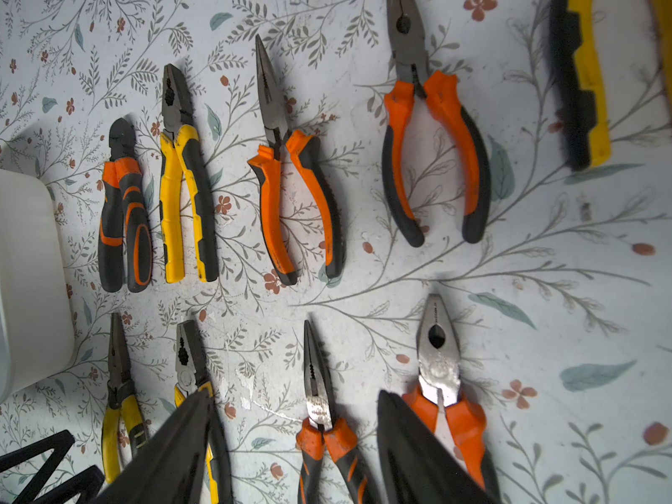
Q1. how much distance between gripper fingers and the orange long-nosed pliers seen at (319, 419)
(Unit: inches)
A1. 4.8 inches.

